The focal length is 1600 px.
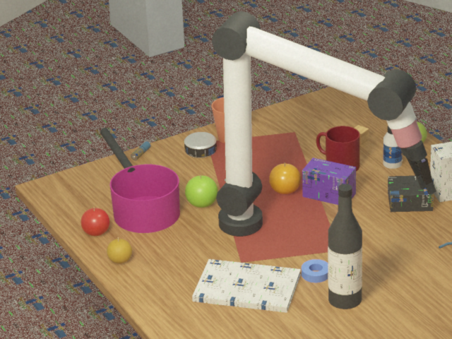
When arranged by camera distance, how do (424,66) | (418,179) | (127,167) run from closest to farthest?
1. (418,179)
2. (127,167)
3. (424,66)

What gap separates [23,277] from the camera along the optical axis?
4.976 m

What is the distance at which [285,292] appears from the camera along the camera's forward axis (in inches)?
143.47

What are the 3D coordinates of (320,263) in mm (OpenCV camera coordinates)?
(220, 218, 3730)

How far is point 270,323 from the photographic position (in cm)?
357.1

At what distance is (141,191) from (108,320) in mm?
849

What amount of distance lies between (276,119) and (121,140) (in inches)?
55.60

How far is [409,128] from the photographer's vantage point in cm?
352.5

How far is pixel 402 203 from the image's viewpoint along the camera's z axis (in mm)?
3921

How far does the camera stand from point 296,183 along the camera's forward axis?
13.092 ft

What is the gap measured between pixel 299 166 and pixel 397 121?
0.657 metres

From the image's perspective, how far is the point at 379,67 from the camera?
6064 millimetres

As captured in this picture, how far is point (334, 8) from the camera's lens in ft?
21.357

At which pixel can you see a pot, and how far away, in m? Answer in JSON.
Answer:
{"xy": [143, 193], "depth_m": 4.031}

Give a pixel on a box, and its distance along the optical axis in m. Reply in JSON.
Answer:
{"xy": [407, 195], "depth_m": 3.909}

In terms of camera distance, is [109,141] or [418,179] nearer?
[418,179]

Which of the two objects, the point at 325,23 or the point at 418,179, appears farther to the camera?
the point at 325,23

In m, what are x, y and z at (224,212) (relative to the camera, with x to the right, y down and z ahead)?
(-0.004, 0.104, 3.900)

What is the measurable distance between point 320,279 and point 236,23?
2.035 ft
